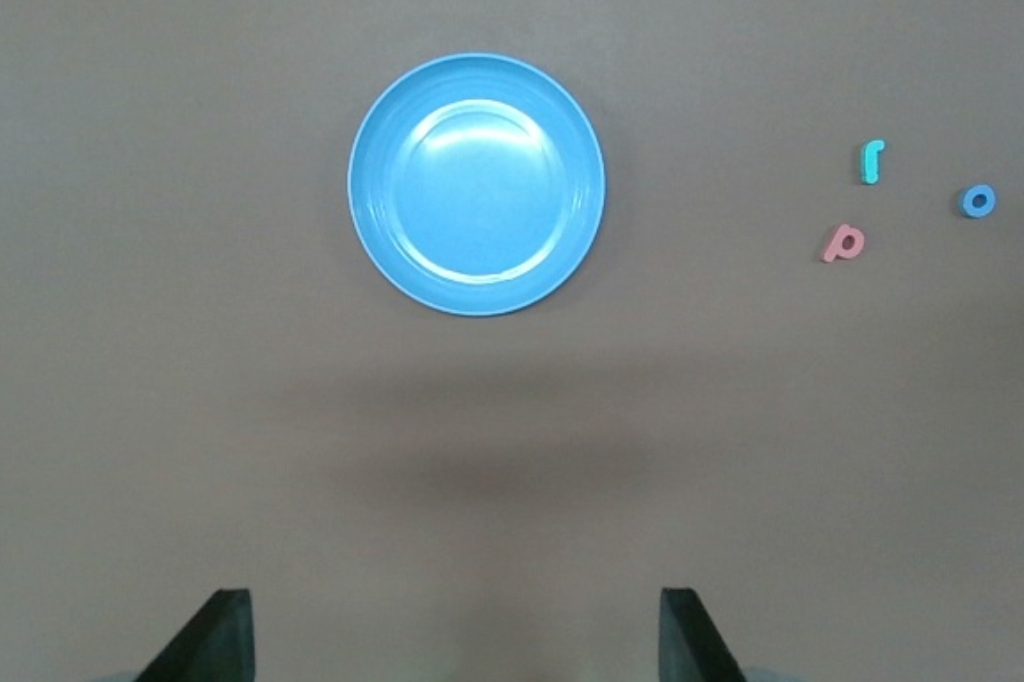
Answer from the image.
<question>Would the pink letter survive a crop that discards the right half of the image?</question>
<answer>No</answer>
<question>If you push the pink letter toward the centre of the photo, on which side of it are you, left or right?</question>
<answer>Right</answer>
